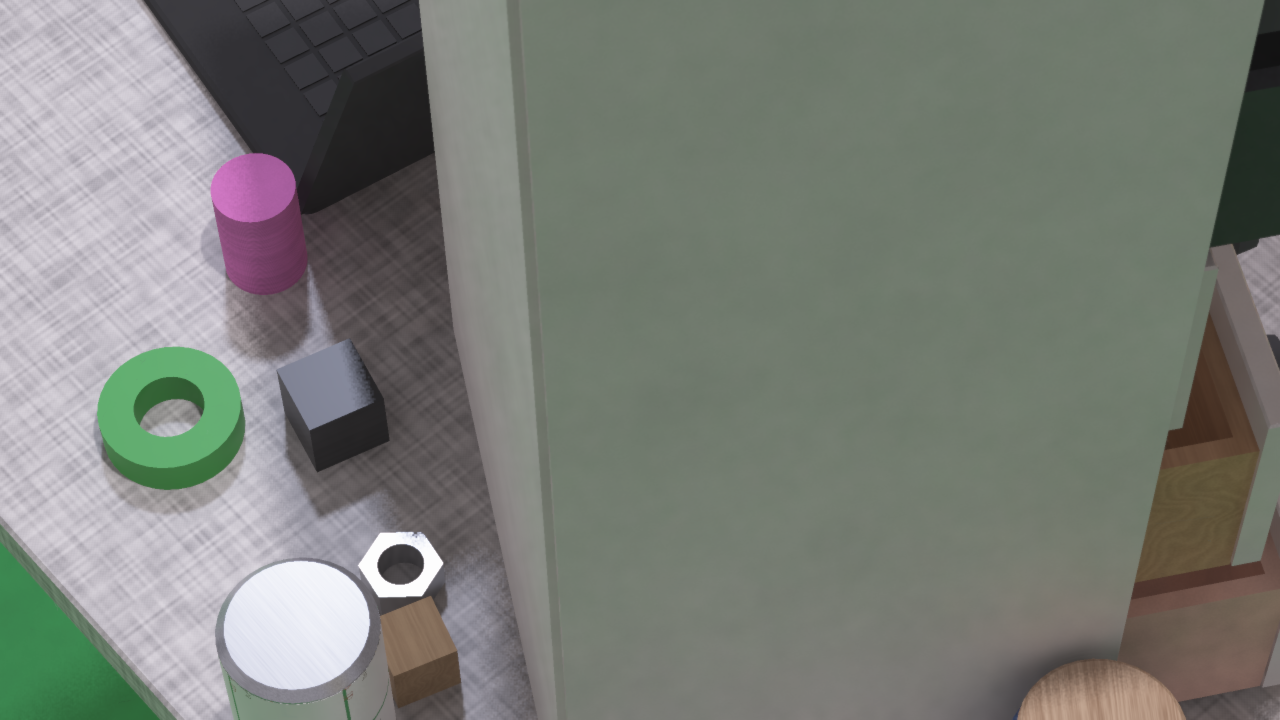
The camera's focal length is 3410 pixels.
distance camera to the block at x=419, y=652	145 cm
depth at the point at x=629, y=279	108 cm
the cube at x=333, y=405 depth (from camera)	152 cm
